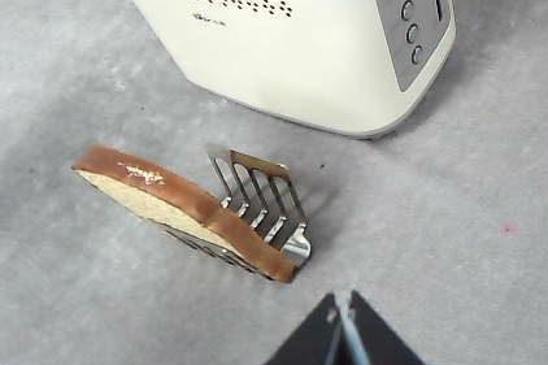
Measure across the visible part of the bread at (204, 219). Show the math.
Real span ~ 16.1 cm
Endpoints: (80, 155), (294, 266)
Span in pixels = sqrt((294 - 80)**2 + (266 - 155)**2) = 241 px
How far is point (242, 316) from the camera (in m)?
0.423
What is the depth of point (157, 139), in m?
0.545
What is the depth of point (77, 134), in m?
0.580
